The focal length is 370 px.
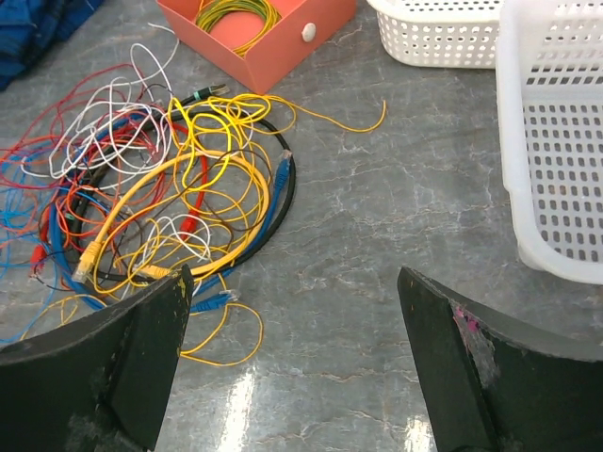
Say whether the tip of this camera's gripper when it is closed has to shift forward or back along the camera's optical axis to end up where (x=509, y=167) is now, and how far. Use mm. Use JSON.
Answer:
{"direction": "forward", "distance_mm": 108}

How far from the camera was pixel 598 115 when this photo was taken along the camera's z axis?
1.199 ft

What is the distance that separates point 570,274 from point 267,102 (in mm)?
357

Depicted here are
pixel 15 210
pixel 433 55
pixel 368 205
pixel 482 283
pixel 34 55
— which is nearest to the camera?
pixel 482 283

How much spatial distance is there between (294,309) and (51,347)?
28.2 centimetres

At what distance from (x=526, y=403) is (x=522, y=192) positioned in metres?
0.22

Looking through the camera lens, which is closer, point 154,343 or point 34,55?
point 154,343

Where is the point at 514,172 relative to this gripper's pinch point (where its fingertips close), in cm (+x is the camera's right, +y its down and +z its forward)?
(15.1, -5.8, 10.5)

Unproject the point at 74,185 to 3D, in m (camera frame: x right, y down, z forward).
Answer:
(-0.261, -0.049, 0.424)

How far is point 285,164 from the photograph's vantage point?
1.295ft

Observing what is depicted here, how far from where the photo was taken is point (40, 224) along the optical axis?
433mm

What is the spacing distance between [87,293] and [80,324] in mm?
332

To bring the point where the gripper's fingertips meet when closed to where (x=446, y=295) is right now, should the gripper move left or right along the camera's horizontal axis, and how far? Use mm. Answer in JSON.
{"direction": "right", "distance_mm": 46}

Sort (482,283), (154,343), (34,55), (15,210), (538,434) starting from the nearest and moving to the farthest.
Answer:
(538,434) < (154,343) < (482,283) < (15,210) < (34,55)

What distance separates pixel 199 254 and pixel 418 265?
0.22 meters

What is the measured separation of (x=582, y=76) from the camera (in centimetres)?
36.2

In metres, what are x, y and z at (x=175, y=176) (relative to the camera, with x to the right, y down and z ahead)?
(-0.146, -0.059, 0.432)

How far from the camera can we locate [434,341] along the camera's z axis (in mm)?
112

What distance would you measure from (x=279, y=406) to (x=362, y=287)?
127 millimetres

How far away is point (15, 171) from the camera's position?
1.581 feet

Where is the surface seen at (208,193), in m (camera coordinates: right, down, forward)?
(-0.103, -0.038, 0.415)

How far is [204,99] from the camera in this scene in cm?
47.1

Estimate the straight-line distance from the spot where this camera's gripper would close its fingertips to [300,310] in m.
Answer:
0.21

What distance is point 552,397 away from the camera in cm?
6.1

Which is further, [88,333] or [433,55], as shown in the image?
[433,55]

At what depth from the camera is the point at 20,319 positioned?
0.39m

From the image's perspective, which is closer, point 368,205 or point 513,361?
point 513,361
